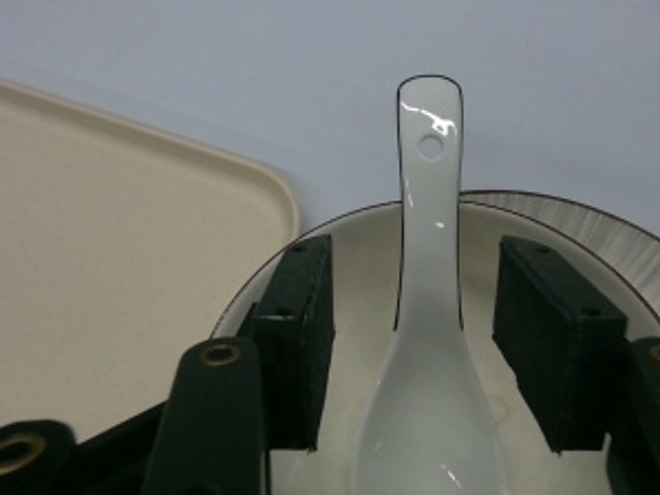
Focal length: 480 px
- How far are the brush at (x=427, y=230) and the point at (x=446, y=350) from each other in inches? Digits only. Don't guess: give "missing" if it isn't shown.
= missing
- Locate a shiny white spoon and estimate the distance from the camera (inches). Don't guess: give "missing" if it isn't shown.
= (x=427, y=312), 5.1 inches
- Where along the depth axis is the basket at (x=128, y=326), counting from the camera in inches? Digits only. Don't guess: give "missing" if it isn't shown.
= missing
